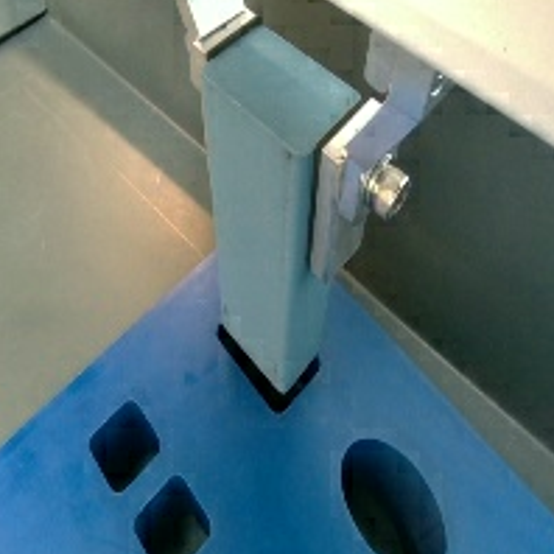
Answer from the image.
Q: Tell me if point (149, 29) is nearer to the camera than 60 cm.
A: yep
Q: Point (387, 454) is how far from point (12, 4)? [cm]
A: 41.1 cm
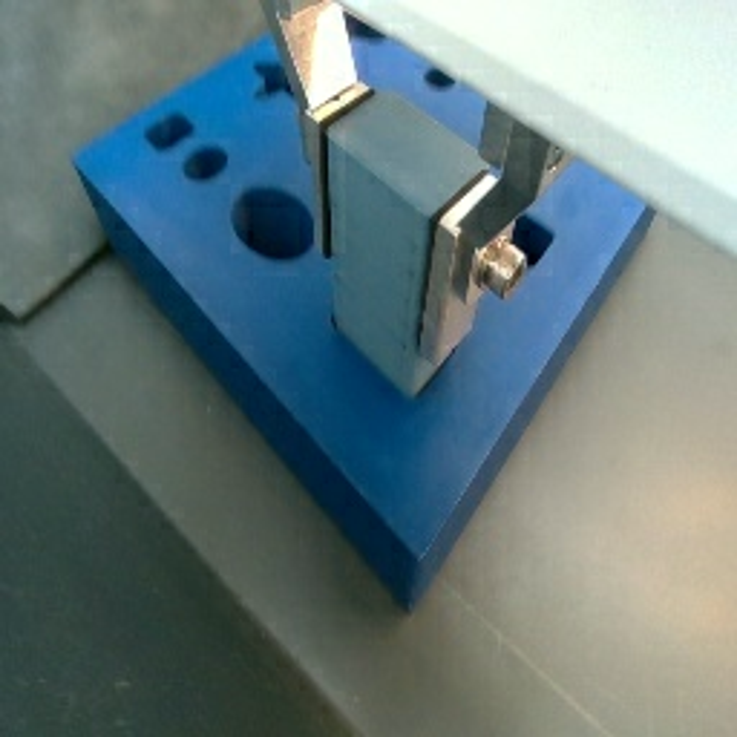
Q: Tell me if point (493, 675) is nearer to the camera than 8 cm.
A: nope
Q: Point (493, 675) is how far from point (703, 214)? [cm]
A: 14.1 cm
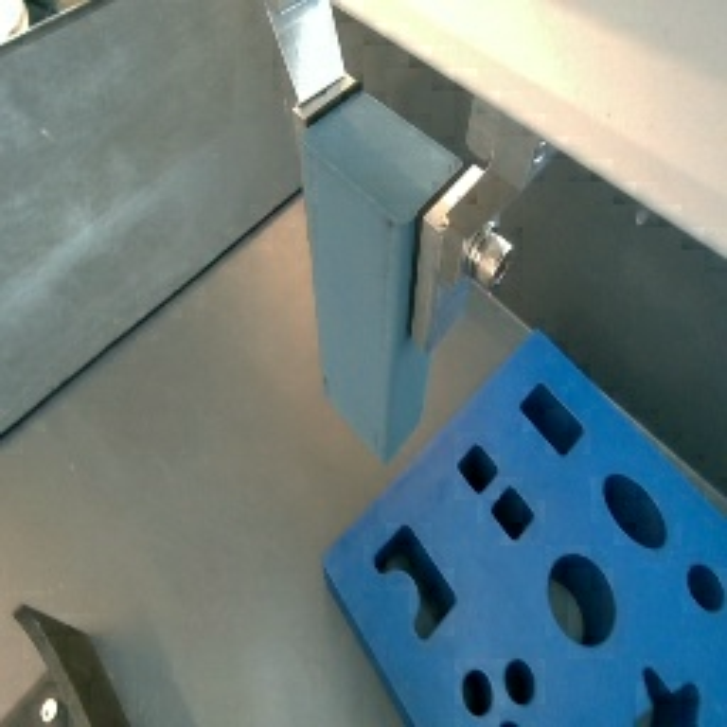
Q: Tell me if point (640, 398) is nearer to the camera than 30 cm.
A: nope
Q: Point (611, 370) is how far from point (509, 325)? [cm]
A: 9.5 cm
